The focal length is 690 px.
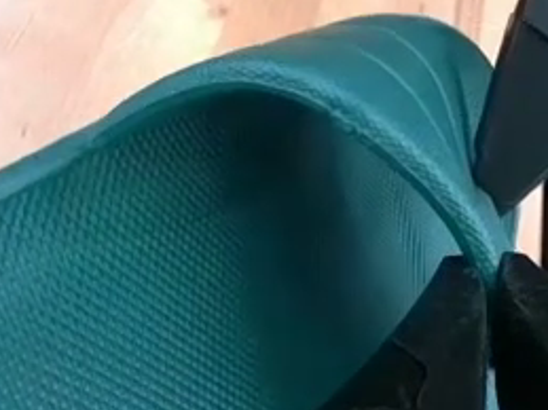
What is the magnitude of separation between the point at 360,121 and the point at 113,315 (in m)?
0.072

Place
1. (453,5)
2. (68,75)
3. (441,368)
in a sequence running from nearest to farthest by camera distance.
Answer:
(441,368), (68,75), (453,5)

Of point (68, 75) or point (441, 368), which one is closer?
point (441, 368)

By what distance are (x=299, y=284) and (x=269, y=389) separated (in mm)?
23

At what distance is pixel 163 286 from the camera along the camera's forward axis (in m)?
0.148

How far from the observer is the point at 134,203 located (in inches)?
5.77

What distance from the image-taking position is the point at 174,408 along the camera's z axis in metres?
0.144

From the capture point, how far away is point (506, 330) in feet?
0.266

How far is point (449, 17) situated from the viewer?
444mm

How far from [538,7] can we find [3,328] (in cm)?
12.6

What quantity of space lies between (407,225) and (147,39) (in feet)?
0.691

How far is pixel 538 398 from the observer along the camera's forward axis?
6.7 centimetres

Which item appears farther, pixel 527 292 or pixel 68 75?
pixel 68 75

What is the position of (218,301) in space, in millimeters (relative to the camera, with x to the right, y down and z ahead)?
(-11, 20, 149)

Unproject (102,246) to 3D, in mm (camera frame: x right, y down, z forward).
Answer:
(-33, 8, 146)

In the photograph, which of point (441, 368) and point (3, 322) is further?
point (3, 322)

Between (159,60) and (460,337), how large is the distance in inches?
10.85

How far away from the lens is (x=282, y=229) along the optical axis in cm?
15.3

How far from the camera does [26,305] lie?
14.5cm

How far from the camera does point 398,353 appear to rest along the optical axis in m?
0.071

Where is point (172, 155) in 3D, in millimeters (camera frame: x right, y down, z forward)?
(-20, -10, 146)

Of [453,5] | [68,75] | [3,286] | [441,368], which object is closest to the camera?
[441,368]
